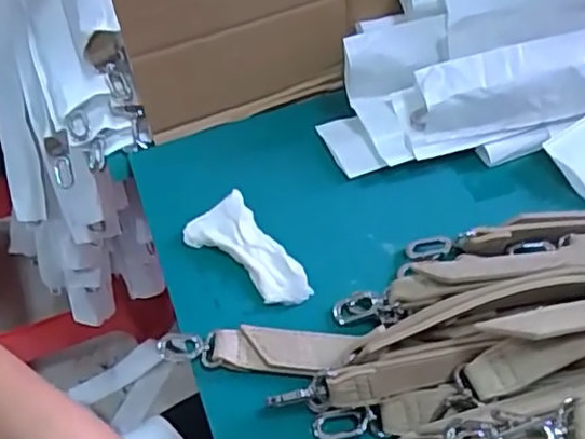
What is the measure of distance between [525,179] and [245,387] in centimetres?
25.0

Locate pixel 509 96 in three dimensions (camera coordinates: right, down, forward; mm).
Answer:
(147, -83, 480)

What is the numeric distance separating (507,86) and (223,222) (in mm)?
215

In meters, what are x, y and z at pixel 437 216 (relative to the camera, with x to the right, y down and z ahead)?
(0.101, -0.001, 0.484)

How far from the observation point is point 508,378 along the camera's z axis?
0.337 meters

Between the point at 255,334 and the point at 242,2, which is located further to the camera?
the point at 242,2

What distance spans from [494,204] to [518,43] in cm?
11.3

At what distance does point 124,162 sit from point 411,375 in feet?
0.936

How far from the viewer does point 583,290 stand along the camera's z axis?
33.7 cm

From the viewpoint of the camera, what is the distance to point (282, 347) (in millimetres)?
400

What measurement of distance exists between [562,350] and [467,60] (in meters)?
0.236

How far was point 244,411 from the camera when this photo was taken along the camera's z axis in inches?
15.08

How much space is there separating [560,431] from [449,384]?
0.095m

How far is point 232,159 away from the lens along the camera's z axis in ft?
1.711

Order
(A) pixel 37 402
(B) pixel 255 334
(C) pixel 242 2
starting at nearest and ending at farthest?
(A) pixel 37 402, (B) pixel 255 334, (C) pixel 242 2

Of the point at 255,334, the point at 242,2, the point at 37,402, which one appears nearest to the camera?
the point at 37,402

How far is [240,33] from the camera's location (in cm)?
50.6

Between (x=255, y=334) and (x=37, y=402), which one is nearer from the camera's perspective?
(x=37, y=402)

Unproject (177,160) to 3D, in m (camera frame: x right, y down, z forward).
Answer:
(-0.090, -0.045, 0.524)

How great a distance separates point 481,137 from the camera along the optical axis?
0.489 m

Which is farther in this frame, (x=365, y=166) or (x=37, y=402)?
(x=365, y=166)

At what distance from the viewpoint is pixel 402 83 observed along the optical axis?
1.647 feet

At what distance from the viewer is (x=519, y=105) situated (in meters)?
0.484
